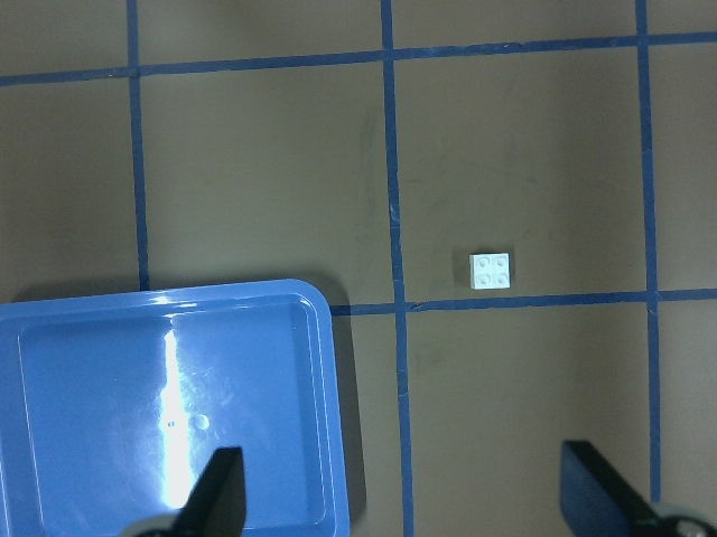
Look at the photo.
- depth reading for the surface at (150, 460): 51.0 cm
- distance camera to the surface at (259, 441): 50.6 cm
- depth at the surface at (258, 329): 50.2 cm
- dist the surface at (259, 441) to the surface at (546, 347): 29.0 cm
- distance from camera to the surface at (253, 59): 49.2 cm
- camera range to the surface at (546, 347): 49.5 cm
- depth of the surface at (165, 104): 49.6 cm
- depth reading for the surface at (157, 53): 49.4 cm
